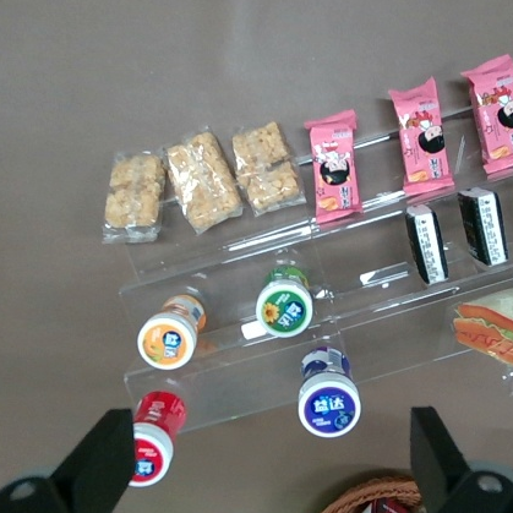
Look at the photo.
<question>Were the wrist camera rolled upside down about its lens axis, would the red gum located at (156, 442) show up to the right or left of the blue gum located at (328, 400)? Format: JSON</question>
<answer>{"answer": "right"}</answer>
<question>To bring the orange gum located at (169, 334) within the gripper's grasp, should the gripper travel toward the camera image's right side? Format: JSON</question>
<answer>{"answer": "no"}</answer>
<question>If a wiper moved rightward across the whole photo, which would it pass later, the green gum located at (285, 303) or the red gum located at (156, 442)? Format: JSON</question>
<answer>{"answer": "the green gum"}</answer>
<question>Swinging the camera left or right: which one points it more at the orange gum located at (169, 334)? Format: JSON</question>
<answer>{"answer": "left"}</answer>
